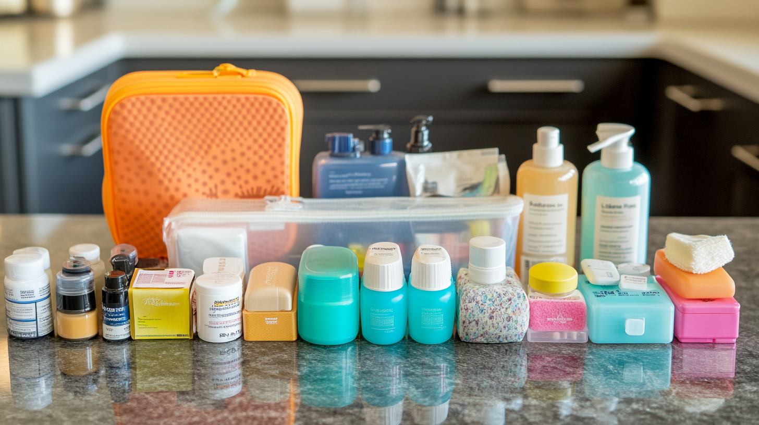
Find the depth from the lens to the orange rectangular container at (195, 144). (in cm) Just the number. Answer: 91.6
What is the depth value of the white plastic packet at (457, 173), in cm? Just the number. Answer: 92.0
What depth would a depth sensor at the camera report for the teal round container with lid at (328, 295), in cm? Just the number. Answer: 80.2
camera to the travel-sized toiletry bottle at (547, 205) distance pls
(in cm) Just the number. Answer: 88.2
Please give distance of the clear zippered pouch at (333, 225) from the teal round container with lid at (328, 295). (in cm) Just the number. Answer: 8.5
